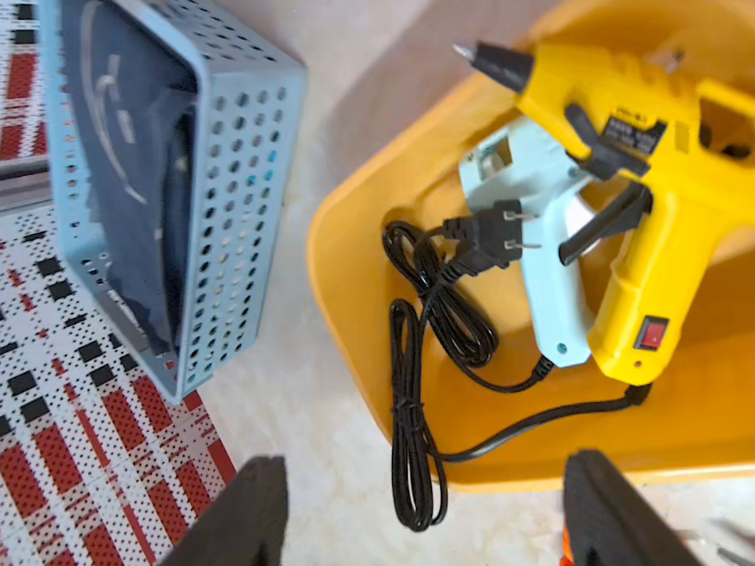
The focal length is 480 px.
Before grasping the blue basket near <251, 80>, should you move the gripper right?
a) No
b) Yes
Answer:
a
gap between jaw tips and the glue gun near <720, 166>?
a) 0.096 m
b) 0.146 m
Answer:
b
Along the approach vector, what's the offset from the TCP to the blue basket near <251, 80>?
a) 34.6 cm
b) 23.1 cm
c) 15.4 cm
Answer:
b
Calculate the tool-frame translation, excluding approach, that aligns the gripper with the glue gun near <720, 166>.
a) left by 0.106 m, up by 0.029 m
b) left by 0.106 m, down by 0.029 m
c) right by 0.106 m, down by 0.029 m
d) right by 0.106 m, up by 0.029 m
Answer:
d
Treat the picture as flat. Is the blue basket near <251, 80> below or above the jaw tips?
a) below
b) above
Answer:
b
